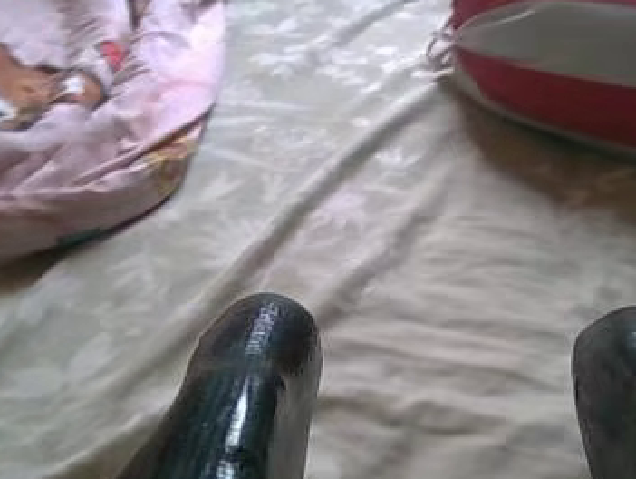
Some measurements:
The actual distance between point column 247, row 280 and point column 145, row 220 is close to 112 mm.
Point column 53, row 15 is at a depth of 914 mm.
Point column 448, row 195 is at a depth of 732 mm.
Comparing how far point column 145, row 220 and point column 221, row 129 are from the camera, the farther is point column 221, row 129.
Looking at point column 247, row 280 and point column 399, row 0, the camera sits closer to point column 247, row 280.
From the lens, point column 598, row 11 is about 734 mm away.
